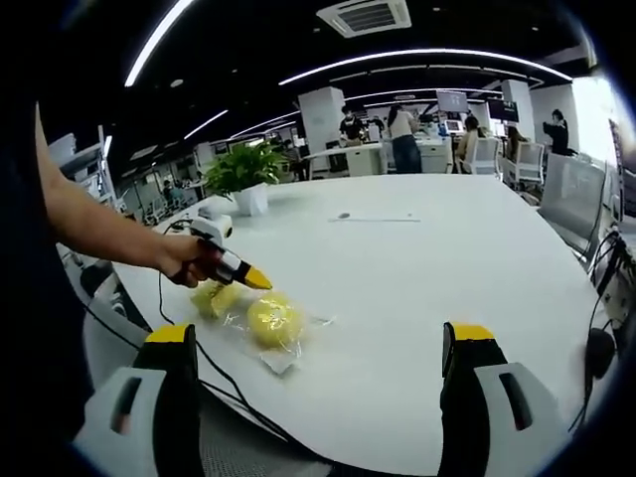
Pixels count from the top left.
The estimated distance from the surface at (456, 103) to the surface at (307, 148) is 428 centimetres.
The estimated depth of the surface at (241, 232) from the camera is 75 centimetres.
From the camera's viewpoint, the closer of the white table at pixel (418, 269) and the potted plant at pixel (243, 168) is the white table.
